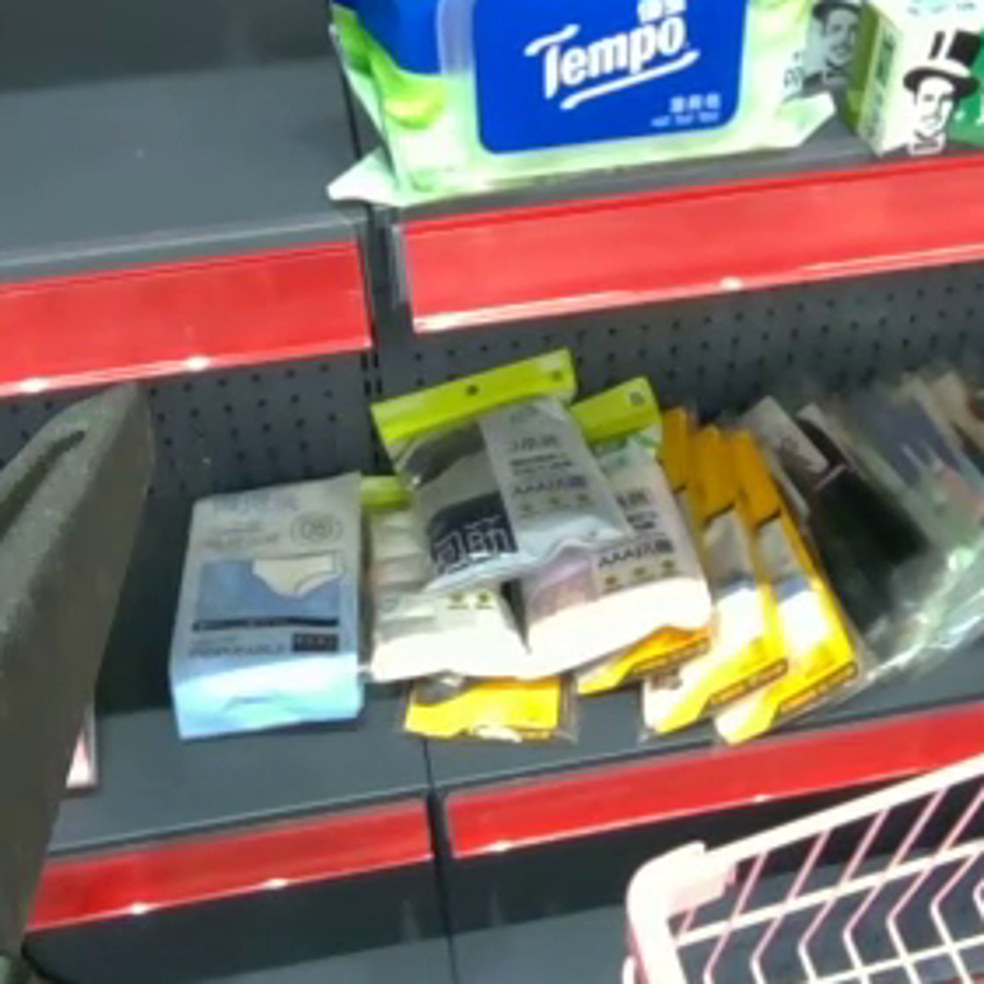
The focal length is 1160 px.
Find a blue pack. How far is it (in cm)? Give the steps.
Pixel: (572, 33)
Edge pixels: (336, 34), (808, 7)
Size in the image = sqrt((808 - 336)^2 + (34 - 7)^2) = 473 px
True size ≈ 16.6 cm
Depth = focal length * true size / size in the image = 1160 * 16.6 / 473 = 40.7 cm
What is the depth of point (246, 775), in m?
0.731
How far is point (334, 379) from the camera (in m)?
0.840
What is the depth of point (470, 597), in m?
0.778
